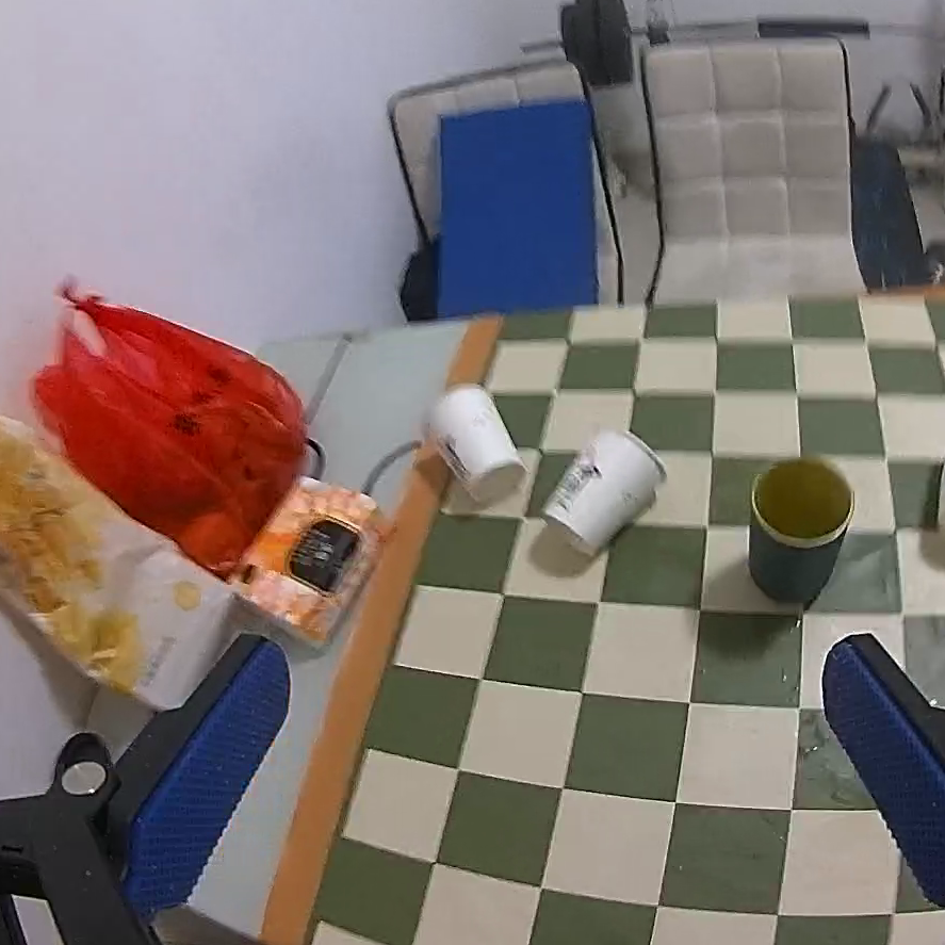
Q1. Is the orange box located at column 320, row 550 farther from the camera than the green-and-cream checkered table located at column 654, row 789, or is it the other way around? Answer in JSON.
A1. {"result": "orange box"}

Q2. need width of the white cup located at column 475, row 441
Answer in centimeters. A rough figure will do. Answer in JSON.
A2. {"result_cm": 6}

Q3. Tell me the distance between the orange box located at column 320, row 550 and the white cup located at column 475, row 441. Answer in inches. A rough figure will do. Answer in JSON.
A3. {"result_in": 6}

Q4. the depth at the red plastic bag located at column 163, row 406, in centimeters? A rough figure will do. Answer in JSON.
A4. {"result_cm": 52}

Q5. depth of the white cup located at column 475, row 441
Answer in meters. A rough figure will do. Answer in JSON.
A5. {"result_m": 0.57}

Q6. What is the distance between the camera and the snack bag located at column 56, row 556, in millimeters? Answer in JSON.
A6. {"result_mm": 429}

